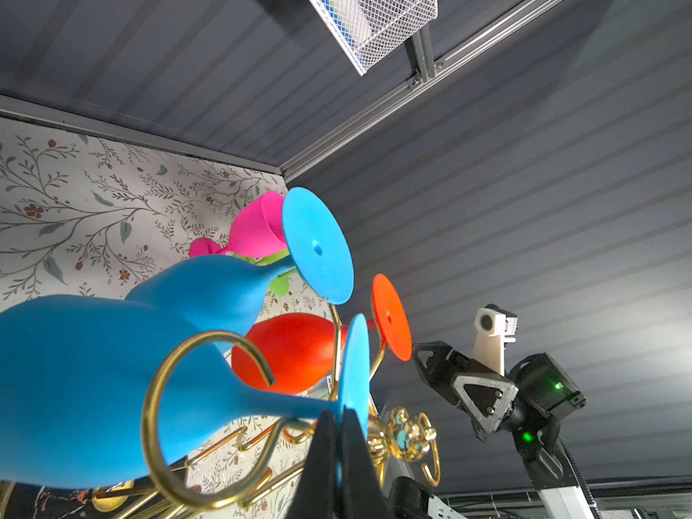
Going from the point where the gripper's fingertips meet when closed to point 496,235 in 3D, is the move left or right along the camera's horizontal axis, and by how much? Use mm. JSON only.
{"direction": "right", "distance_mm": 368}

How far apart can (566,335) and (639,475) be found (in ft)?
1.08

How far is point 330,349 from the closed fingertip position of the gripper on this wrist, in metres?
0.21

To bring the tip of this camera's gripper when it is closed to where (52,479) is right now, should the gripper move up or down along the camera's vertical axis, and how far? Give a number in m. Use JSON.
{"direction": "down", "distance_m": 0.018}

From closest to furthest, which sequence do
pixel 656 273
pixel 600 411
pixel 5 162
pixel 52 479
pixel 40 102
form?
1. pixel 52 479
2. pixel 5 162
3. pixel 40 102
4. pixel 656 273
5. pixel 600 411

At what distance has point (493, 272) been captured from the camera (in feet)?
2.40

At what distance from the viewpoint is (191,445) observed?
0.10 meters

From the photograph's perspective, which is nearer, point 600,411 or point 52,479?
point 52,479

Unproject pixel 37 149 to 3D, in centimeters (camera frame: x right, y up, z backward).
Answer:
(-36.5, 12.1, -33.1)

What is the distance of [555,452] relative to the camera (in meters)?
0.42

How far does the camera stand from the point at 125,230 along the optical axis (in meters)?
0.39

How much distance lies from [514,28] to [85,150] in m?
0.84

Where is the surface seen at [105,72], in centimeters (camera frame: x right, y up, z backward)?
(-31.6, 22.9, -36.9)

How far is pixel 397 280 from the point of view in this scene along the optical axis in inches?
32.35

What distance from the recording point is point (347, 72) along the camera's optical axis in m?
0.59

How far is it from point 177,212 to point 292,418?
467 millimetres

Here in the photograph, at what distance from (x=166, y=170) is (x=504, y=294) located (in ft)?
2.52

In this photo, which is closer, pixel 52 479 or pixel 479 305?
pixel 52 479

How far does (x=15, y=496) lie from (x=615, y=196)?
3.201 ft

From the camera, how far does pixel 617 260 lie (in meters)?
0.65

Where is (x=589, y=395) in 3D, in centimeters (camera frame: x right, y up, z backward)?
(56.3, -29.5, -69.2)

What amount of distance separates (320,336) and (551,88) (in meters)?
0.73

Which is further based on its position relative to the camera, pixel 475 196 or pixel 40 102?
pixel 475 196

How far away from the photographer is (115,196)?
391mm

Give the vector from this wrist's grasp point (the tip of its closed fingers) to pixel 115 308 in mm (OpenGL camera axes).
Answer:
(-89, 33, -20)

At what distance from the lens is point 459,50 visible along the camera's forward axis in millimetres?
684

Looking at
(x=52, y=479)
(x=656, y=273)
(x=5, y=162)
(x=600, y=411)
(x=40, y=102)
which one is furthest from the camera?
(x=600, y=411)
